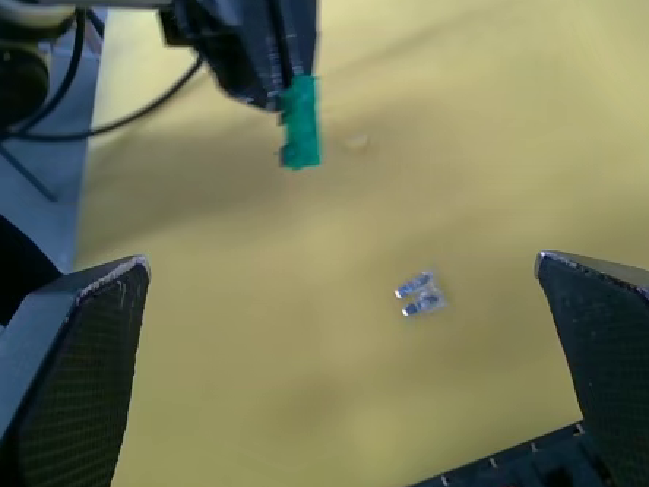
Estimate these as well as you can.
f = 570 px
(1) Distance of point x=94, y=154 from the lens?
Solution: 40.4 cm.
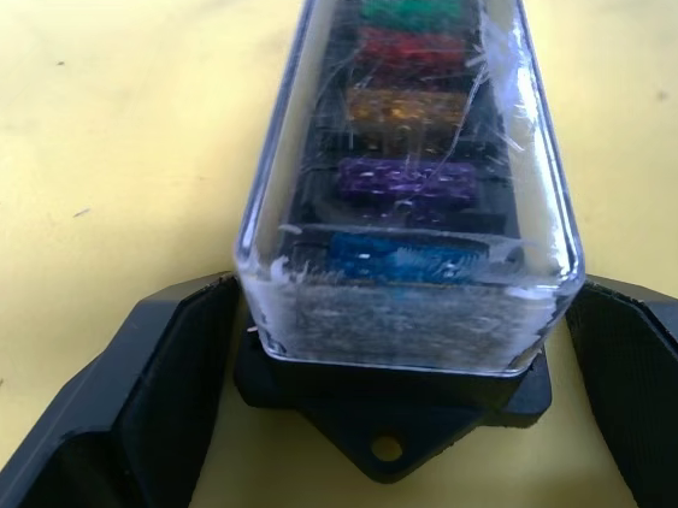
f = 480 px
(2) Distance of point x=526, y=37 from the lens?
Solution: 9.4 cm.
